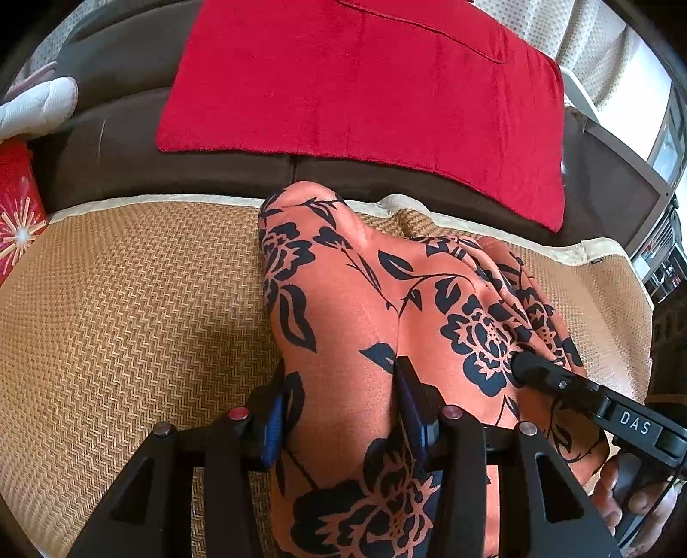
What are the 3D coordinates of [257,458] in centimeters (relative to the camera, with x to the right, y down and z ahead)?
(-2.5, 4.8, 6.3)

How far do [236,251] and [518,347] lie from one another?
0.243 m

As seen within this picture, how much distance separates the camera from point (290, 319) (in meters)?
0.121

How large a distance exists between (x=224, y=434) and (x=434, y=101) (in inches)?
19.45

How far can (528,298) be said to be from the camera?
17.7 centimetres

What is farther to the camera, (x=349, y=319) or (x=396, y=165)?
(x=396, y=165)

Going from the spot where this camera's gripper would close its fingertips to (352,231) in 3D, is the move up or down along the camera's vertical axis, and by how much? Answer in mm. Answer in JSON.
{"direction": "up", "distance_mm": 77}

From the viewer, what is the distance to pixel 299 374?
10.6 centimetres

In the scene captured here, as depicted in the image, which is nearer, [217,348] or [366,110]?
[217,348]

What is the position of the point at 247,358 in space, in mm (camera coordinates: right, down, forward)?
(-66, 45, 171)

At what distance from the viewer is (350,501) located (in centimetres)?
7.7

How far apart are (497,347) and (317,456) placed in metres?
0.124

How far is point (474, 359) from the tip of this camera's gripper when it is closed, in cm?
7.6

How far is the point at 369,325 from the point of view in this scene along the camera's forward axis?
0.395ft

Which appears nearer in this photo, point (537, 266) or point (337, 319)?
point (337, 319)

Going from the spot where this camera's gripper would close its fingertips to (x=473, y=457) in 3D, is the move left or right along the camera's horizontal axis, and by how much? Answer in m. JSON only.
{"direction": "right", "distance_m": 0.035}

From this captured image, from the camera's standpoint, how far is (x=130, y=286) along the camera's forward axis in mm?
176

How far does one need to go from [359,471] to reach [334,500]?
16 millimetres

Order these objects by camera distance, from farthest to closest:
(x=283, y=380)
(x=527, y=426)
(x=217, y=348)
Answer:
1. (x=217, y=348)
2. (x=283, y=380)
3. (x=527, y=426)

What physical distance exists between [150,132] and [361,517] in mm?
477

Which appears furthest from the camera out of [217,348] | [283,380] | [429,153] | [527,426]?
[429,153]

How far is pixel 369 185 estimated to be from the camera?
38.9 centimetres

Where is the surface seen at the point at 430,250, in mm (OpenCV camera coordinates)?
(64, -31, 183)

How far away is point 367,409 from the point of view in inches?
3.78

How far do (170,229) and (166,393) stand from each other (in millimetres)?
172

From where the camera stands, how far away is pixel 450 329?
0.470ft

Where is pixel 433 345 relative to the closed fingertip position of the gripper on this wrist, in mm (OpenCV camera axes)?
(49, -6, 5)
